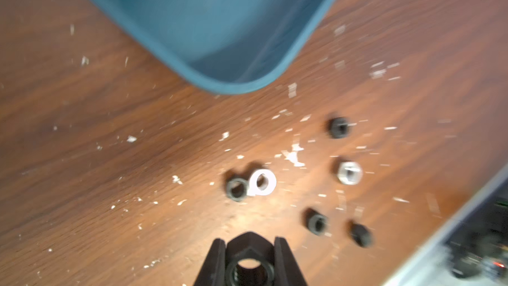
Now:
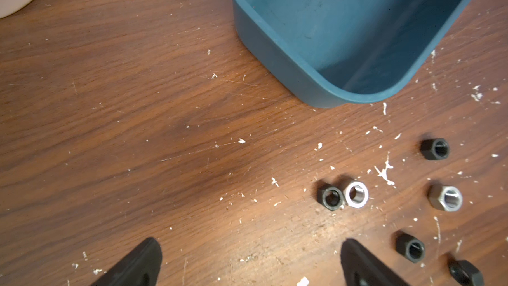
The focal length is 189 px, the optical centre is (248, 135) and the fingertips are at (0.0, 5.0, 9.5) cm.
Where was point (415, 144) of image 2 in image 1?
[323, 124]
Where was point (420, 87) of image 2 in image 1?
[327, 66]
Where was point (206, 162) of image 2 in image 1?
[87, 168]
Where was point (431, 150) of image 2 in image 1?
[333, 129]
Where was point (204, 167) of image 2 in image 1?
[85, 174]
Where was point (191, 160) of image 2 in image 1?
[66, 169]
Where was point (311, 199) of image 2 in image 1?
[220, 192]
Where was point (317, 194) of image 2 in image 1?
[224, 186]
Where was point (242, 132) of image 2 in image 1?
[132, 129]
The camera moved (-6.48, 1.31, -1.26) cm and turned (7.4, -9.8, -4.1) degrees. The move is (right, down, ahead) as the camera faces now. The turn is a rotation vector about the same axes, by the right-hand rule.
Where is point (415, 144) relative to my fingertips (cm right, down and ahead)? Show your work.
In image 1: (323, 124)
Lens distortion: small
With the camera's turn undone = (323, 124) rotated by (-7.4, 9.8, 4.1) degrees = (364, 156)
Parallax in x = 364 - 415 = -51 px
Pixels from centre = 364 - 248 = 116 px
Depth = (focal length * move right - pixels from centre * move ahead) / parallax = (189 * (-6.48) - 116 * (-1.26)) / (-51) = (-1224.72 - (-146.16)) / (-51) = -1078.56 / (-51) = 21.1 cm
Right of the camera = (x - centre x) * depth / focal length = (415 - 248) * 21.1 / 189 = 18.6 cm
Down from the camera = (y - centre y) * depth / focal length = (144 - 135) * 21.1 / 189 = 1.0 cm
Offset = (right, down, depth) - fingertips = (18.6, 1.0, 21.1) - (0.0, 5.0, 9.5) = (18.6, -4.0, 11.6) cm
Would closing now pinch that exact spot? no
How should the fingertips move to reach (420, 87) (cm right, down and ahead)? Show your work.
In image 1: (327, 66)
Lens distortion: small
With the camera's turn undone = (327, 66) rotated by (-7.4, 9.8, 4.1) degrees = (369, 95)
Parallax in x = 369 - 420 = -51 px
Pixels from centre = 369 - 248 = 121 px
Depth = (focal length * move right - pixels from centre * move ahead) / parallax = (189 * (-6.48) - 121 * (-1.26)) / (-51) = (-1224.72 - (-152.46)) / (-51) = -1072.26 / (-51) = 21.0 cm
Right of the camera ~ 19.1 cm
Down from the camera ~ -5.0 cm
Offset = (right, down, depth) - fingertips = (19.1, -5.0, 21.0) - (0.0, 5.0, 9.5) = (19.1, -10.0, 11.5) cm
Would closing now pinch that exact spot? no
